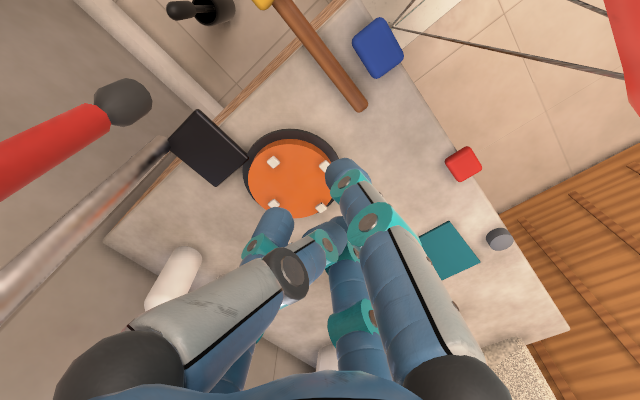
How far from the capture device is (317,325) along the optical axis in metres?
0.860

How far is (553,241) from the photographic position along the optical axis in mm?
1395

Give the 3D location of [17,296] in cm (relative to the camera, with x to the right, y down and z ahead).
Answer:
(-26.8, 8.6, 26.4)

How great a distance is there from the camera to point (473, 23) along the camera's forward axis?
1176 millimetres

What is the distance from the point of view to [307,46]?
43.0cm

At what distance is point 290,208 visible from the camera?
0.579 m

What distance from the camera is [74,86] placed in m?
0.856

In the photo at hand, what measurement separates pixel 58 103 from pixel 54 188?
0.277m

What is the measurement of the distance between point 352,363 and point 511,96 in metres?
1.593

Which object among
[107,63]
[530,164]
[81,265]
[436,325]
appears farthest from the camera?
[530,164]

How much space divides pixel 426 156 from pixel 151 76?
3.714 ft

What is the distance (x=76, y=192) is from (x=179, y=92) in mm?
678

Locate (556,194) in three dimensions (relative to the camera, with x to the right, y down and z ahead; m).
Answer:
(1.220, -0.028, 1.534)

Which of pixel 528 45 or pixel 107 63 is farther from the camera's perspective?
pixel 528 45

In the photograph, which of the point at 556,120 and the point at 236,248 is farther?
the point at 556,120

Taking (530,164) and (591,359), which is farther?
(530,164)

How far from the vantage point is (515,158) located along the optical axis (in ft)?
4.957

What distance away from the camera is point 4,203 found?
0.580m

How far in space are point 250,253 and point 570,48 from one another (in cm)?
165.8

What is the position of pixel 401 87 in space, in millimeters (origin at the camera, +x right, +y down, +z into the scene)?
(131, -181, 477)

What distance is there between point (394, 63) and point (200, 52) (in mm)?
1100

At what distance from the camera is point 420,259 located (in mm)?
62

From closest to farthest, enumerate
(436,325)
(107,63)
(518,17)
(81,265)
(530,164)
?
(436,325), (81,265), (107,63), (518,17), (530,164)
